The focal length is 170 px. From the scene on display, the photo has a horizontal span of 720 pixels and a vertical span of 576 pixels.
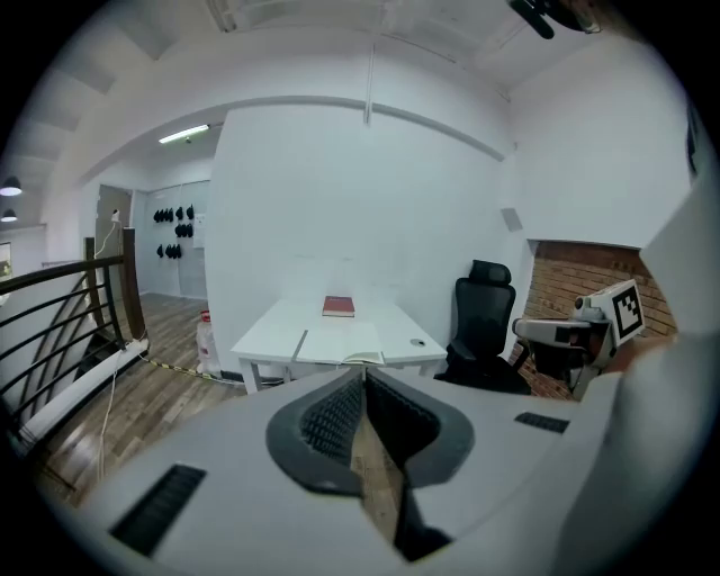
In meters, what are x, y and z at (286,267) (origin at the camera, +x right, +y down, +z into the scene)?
(-0.458, -0.125, 1.001)

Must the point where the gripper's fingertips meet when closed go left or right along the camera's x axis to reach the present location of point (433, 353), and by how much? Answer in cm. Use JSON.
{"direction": "right", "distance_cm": 27.2}

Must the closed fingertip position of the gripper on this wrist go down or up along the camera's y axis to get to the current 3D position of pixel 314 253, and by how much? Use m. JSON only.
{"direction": "up", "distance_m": 0.259}

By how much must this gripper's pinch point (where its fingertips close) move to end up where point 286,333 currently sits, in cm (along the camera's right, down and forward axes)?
(-30.5, 13.4, 53.0)

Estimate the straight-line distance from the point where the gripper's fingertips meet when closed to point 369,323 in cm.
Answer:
71.0

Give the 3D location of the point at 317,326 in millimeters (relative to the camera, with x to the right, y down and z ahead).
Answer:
(-187, 176, 730)

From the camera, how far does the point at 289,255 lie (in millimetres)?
989

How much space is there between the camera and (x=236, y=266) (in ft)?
3.118

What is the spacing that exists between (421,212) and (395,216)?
188 mm

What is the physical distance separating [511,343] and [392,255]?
1.489m

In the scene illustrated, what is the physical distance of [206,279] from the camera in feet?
3.056

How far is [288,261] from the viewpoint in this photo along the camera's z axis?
99.5cm

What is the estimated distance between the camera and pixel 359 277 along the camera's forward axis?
1080 mm

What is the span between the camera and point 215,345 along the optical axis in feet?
3.400

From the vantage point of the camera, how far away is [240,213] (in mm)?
881

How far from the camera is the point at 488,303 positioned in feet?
3.573

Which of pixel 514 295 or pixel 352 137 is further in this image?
pixel 514 295

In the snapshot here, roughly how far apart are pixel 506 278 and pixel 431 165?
0.979 meters

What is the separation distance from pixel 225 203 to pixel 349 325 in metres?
1.081

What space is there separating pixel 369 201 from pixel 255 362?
1.012 m

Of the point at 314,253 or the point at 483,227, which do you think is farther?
the point at 483,227

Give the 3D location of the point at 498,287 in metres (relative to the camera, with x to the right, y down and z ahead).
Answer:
(1.056, 0.002, 1.082)

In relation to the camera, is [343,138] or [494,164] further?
[494,164]

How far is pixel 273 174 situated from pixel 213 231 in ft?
1.765

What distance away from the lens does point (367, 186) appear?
37.67 inches
